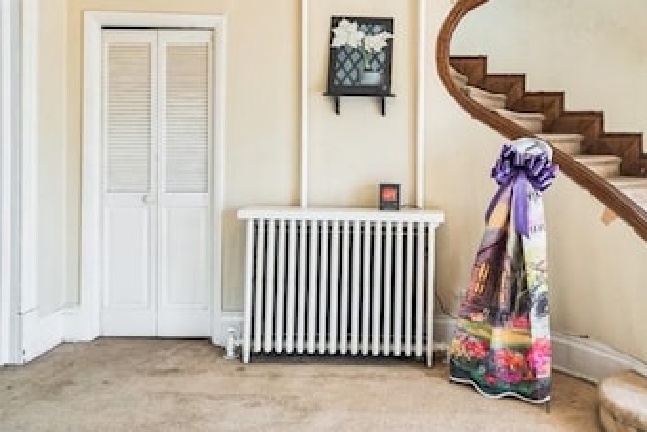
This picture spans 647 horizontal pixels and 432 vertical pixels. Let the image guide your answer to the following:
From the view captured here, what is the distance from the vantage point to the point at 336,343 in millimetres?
3418

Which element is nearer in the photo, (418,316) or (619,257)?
(619,257)

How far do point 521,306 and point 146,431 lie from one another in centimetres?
177

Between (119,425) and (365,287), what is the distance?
1.33 metres

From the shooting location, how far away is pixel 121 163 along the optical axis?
3.85 meters

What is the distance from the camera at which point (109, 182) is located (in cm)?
388

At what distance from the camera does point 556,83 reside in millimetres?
3855

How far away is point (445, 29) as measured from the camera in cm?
329

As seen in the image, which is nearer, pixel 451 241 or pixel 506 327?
pixel 506 327

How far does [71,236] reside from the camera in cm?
391

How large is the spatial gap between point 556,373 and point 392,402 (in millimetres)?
985

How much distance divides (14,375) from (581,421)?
2.96 meters

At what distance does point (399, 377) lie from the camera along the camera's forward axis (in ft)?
10.3

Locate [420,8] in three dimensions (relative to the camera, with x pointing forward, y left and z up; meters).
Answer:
(3.28, -0.61, 1.30)

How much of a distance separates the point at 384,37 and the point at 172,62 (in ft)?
4.50

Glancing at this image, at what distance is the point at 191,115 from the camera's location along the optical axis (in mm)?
3720

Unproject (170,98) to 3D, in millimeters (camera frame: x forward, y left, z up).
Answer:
(3735, 944, 771)

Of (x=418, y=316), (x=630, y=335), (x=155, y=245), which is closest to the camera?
(x=630, y=335)

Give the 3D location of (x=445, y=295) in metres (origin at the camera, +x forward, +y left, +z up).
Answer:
(3.44, -0.78, -0.49)

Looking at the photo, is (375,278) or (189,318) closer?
(375,278)

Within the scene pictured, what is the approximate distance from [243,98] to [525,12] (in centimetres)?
221

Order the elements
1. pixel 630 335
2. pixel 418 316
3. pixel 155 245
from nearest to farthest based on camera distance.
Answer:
pixel 630 335 < pixel 418 316 < pixel 155 245

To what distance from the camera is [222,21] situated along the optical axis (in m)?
3.57
